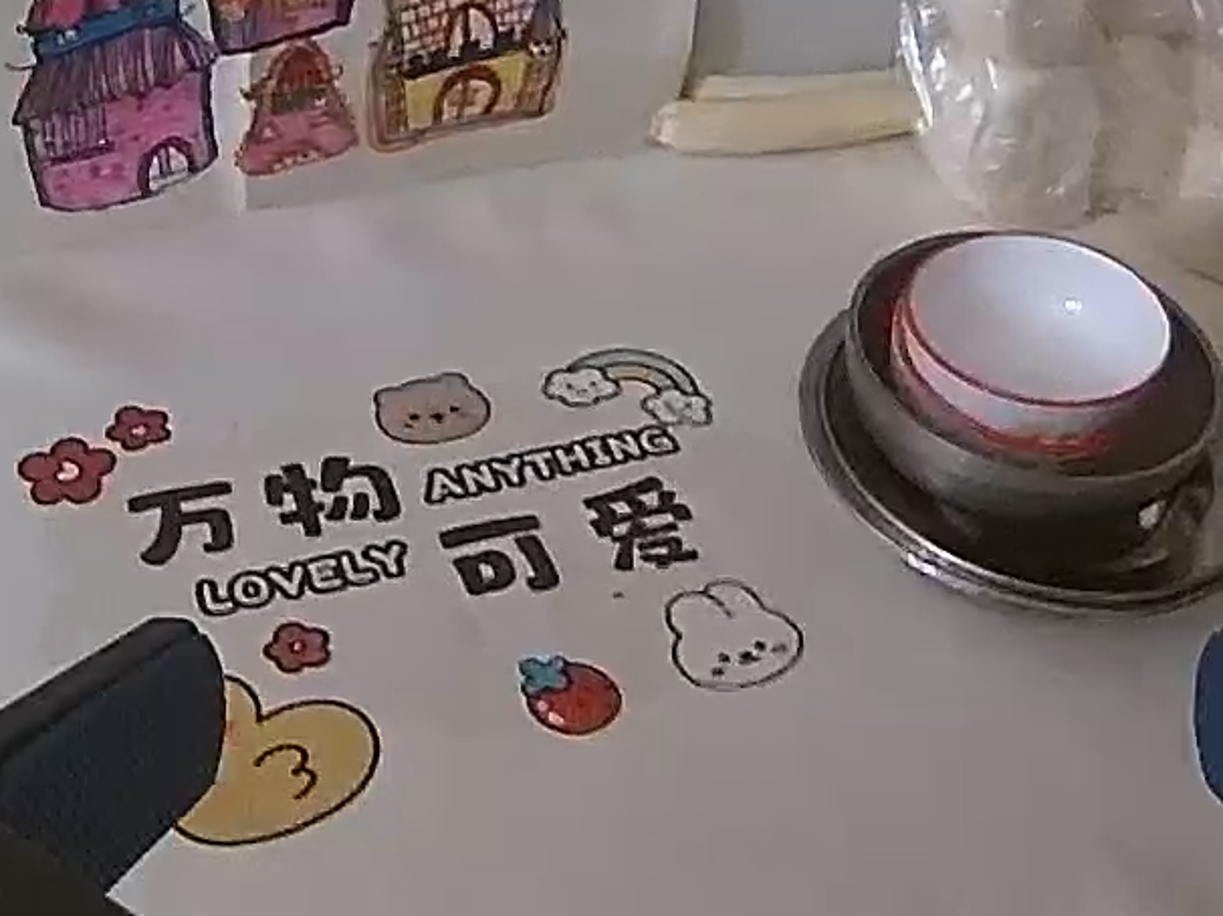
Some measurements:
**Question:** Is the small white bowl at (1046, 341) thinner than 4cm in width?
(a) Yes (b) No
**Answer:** b

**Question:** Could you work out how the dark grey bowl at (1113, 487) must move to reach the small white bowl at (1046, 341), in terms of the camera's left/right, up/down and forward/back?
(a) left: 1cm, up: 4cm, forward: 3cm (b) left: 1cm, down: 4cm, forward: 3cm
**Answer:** a

